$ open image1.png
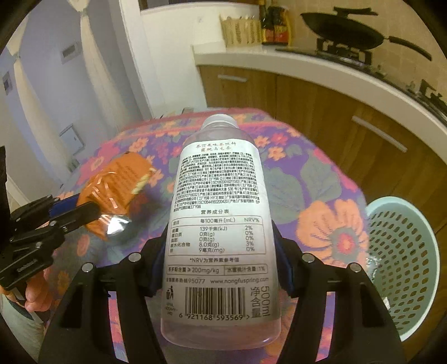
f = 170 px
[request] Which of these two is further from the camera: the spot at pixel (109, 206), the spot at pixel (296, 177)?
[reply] The spot at pixel (296, 177).
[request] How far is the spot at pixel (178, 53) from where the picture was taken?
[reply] 20.9 inches.
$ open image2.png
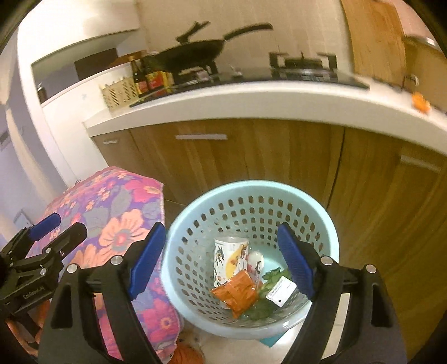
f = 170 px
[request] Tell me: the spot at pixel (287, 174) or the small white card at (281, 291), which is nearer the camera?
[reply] The small white card at (281, 291).
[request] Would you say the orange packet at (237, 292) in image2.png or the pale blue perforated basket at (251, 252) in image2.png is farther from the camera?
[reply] The pale blue perforated basket.
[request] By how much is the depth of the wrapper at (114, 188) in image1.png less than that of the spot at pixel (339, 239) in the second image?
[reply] 10.9 inches.
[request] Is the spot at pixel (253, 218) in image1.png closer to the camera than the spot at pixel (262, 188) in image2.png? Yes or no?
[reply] Yes.
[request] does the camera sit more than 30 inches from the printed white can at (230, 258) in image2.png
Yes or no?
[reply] No.
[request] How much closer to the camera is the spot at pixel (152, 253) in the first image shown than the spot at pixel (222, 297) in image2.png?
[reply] 8.2 inches.
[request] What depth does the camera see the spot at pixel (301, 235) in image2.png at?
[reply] 12.0 inches.
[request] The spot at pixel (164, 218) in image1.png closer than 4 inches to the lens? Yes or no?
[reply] No.
